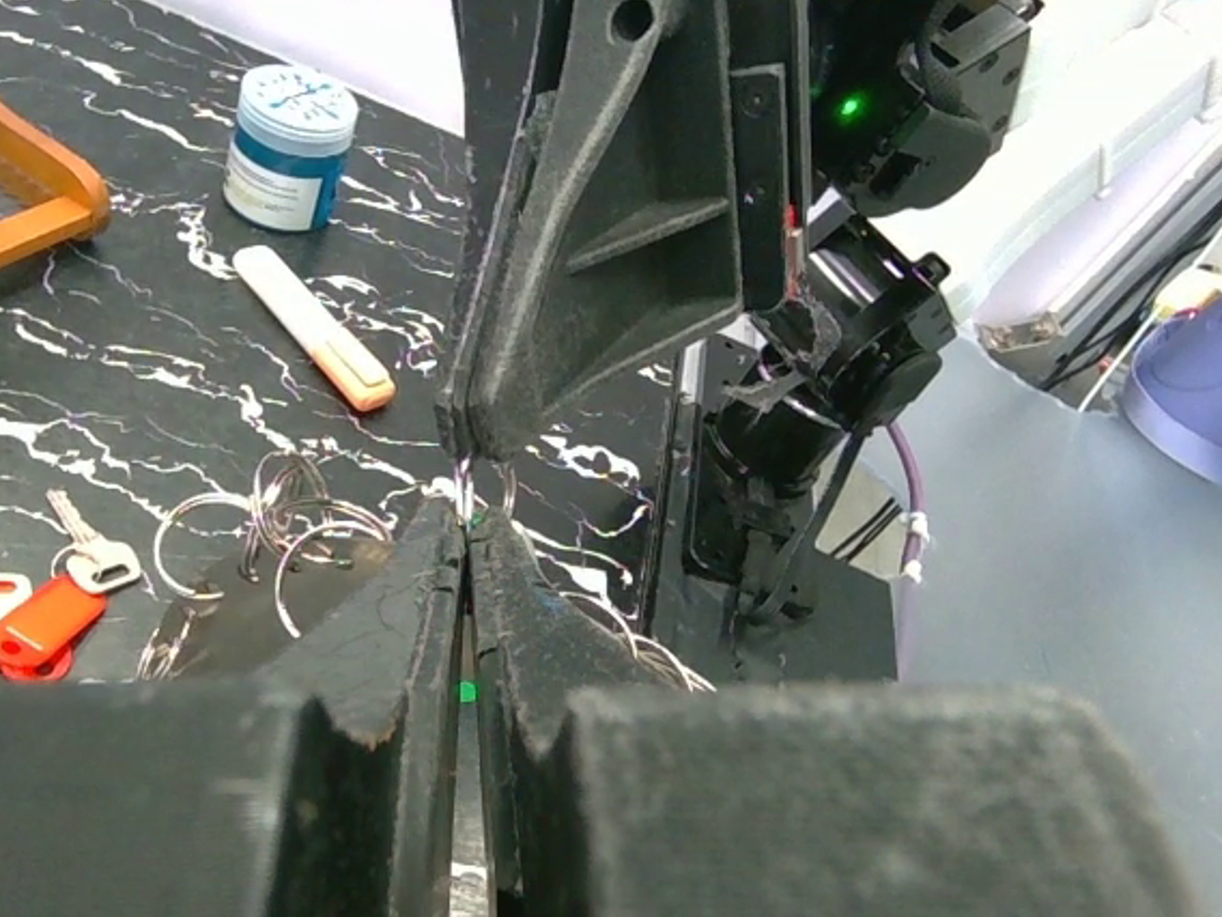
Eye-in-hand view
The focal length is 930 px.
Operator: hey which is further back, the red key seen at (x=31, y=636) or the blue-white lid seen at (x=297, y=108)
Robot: the blue-white lid
